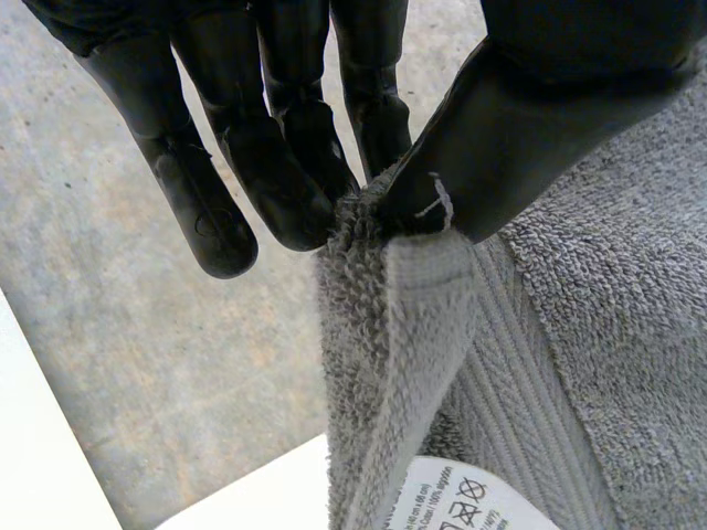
From the camera, how far is the surface at (29, 30)?
A: 359 millimeters
B: 914 millimeters
C: 573 millimeters
C
Measure the straight-line distance from the surface at (220, 477) to the surface at (203, 436).
A: 164 millimeters
B: 264 millimeters
C: 64 millimeters
D: 103 millimeters
C
I'd like the distance from the camera to the surface at (50, 278).
A: 909 millimeters
B: 572 millimeters
B
Say whether the surface at (3, 274) is located less than 270 millimeters from the camera that shot this.
A: Yes
B: No
B
distance camera the surface at (51, 51)
A: 579 millimeters
B: 980 millimeters
A
Work out how far the surface at (220, 477) is from the camera's viewpoint.
A: 1260 millimeters
B: 614 millimeters
C: 300 millimeters
B
